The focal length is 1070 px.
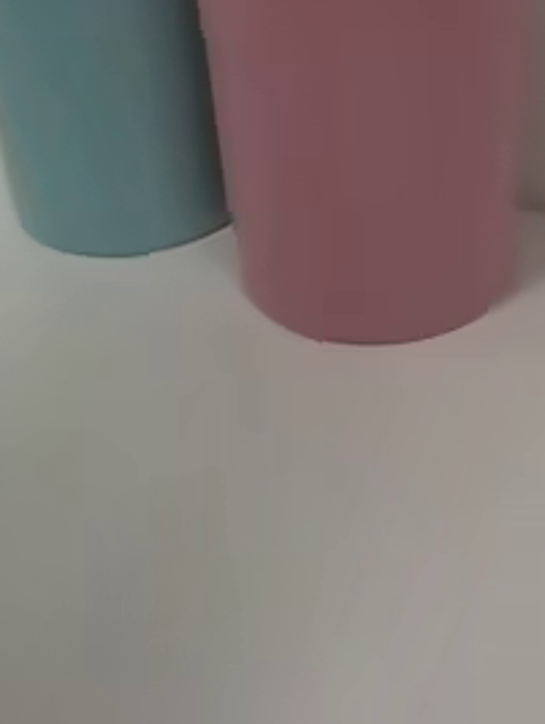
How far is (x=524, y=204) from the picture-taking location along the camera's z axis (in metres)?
0.608

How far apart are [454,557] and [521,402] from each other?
93 mm

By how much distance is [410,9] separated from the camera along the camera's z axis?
1.343 feet

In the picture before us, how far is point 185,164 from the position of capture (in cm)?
56.8

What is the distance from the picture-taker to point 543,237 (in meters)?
0.574

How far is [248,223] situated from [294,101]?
87 millimetres

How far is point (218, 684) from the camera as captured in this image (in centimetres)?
37.9

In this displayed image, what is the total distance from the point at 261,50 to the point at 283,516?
19.2 cm

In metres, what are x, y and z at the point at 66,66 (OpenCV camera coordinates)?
(-0.103, -0.148, 0.522)

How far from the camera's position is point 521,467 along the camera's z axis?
44.4cm

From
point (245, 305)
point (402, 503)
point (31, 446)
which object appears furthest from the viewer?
point (245, 305)

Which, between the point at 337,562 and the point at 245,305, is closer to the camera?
the point at 337,562

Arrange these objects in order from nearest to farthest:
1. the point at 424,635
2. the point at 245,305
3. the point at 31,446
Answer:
1. the point at 424,635
2. the point at 31,446
3. the point at 245,305

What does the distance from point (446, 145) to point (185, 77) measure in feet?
0.509

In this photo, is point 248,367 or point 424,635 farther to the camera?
point 248,367

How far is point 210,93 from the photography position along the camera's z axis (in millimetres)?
551

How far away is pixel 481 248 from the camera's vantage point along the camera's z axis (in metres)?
0.500

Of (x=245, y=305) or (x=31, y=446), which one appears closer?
(x=31, y=446)

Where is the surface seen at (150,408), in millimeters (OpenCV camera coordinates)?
(-55, 20, 492)

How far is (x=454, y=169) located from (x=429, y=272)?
0.170 ft

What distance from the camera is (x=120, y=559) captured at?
425 mm

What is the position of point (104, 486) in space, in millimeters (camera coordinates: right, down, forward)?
(-70, 51, 456)

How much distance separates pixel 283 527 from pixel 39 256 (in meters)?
0.251
